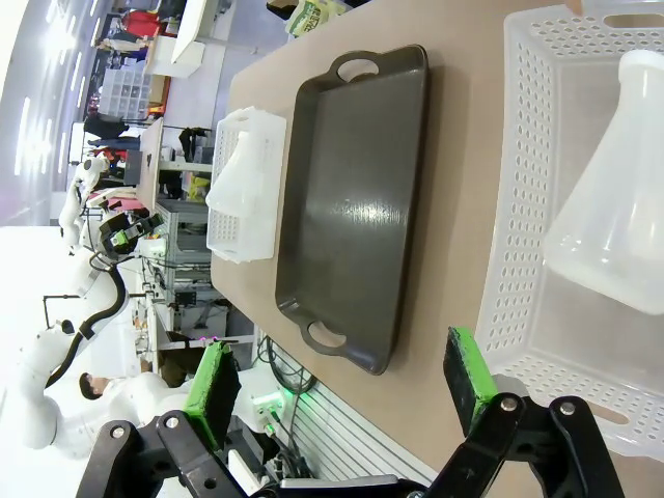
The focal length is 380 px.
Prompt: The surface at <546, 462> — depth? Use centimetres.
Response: 8.4 cm.

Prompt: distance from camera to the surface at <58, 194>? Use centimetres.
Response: 472.0 cm.

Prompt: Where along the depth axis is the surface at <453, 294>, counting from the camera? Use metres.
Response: 0.376 m.

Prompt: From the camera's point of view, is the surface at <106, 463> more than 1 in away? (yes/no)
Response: Yes.

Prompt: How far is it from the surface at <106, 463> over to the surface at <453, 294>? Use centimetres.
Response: 35.4 cm.

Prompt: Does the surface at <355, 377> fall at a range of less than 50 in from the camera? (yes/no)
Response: Yes.

